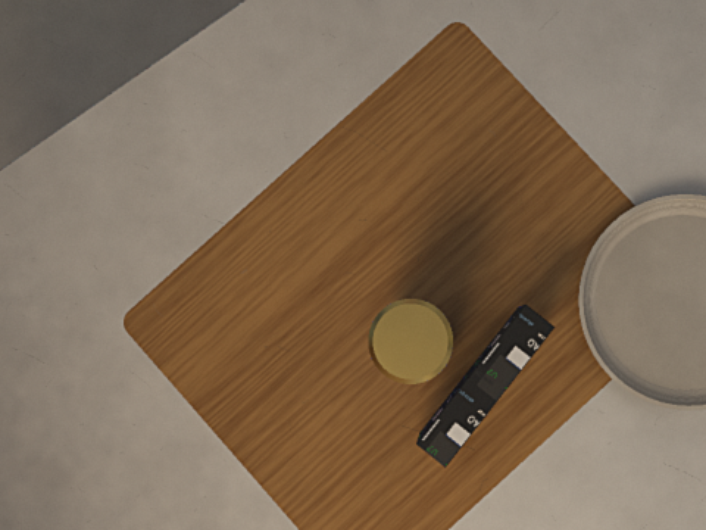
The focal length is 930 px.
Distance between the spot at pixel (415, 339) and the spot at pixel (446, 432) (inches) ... 3
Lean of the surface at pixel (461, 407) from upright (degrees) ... 90
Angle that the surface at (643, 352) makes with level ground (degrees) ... 0
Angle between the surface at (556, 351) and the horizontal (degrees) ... 0
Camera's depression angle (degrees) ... 83
